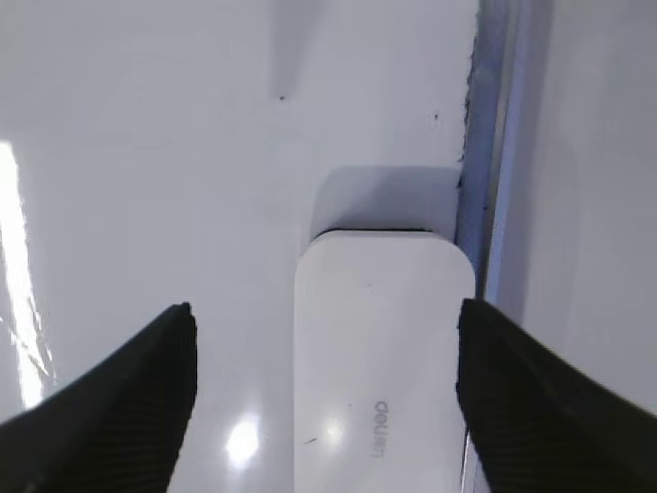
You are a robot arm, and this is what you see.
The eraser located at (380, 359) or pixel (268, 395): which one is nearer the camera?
The eraser located at (380, 359)
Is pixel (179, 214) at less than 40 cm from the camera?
Yes
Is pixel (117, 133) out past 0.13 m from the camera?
Yes
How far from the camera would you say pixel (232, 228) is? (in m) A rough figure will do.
Approximately 0.19 m
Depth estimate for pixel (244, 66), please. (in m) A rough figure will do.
Approximately 0.17 m
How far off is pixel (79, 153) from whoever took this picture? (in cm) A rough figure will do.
Approximately 18 cm
